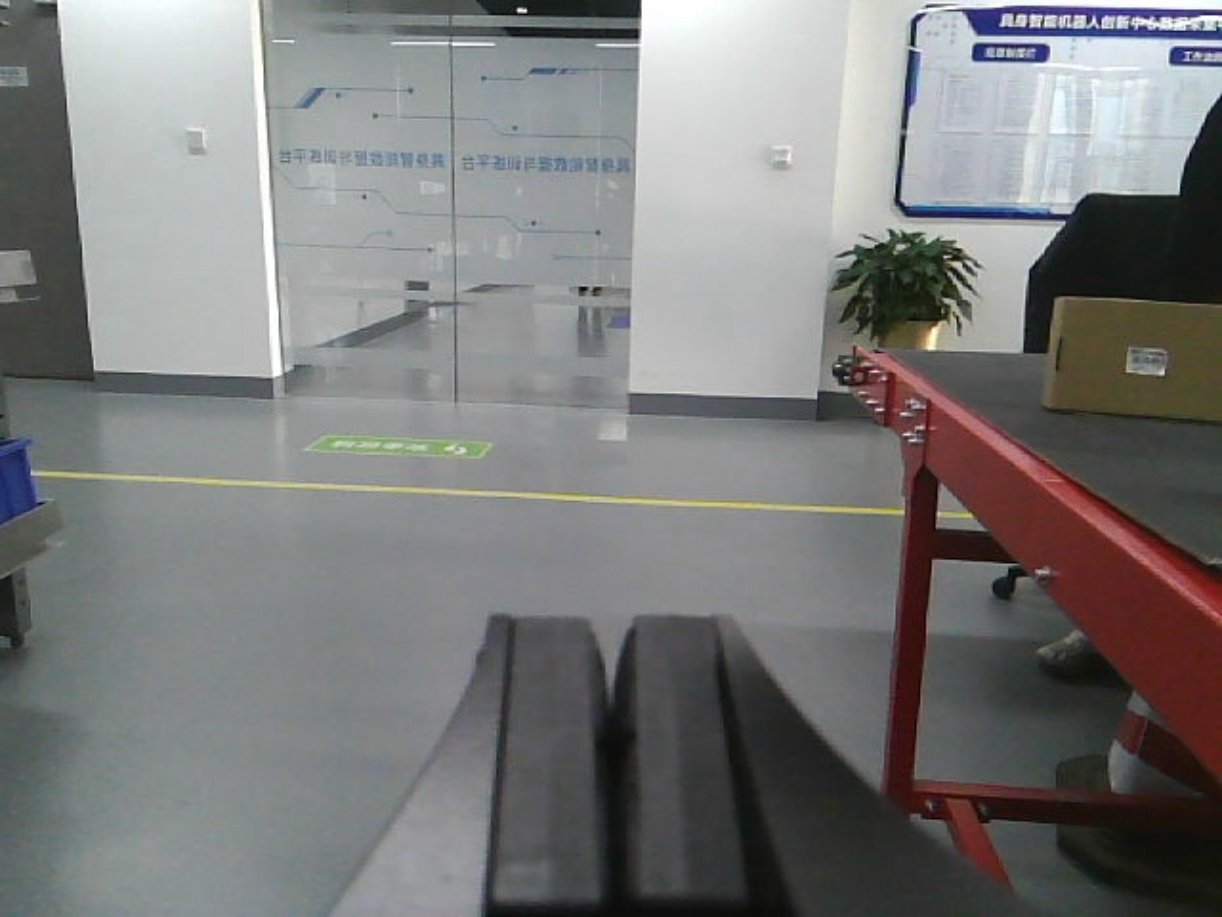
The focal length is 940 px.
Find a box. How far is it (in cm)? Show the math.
Position in the image: (1142, 358)
Edge pixels: (1131, 413), (1139, 300)
Apparent size = √((1139 − 1131)² + (413 − 300)²) = 113 px
Real size ≈ 15.2 cm
Distance = focal length × real size ÷ apparent size = 940 × 15.2 ÷ 113 = 126.4 cm
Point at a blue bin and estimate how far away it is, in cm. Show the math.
Position in the image: (20, 497)
Edge pixels: (18, 440), (18, 514)
Apparent size = 514 − 440 = 74 px
Real size ≈ 15.7 cm
Distance = focal length × real size ÷ apparent size = 940 × 15.7 ÷ 74 = 199.4 cm
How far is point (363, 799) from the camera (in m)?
1.60
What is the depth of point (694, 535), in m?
2.88
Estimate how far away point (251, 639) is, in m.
2.17
